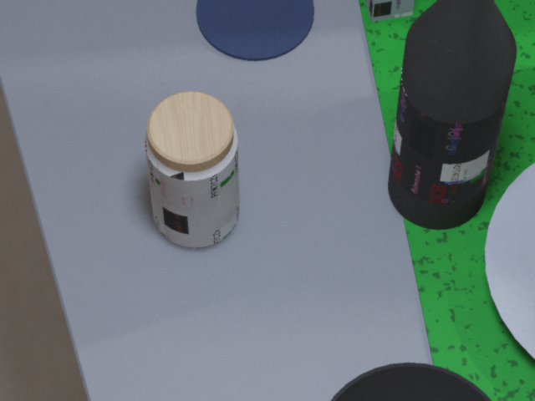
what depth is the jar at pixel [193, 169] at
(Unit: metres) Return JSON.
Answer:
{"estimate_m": 1.17}
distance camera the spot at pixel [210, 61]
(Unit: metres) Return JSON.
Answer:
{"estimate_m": 1.36}
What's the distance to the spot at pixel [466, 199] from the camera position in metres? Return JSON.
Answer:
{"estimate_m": 1.24}
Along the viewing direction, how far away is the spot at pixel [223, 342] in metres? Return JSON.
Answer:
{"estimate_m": 1.23}
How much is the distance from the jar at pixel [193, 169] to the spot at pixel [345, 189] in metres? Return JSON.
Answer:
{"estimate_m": 0.17}
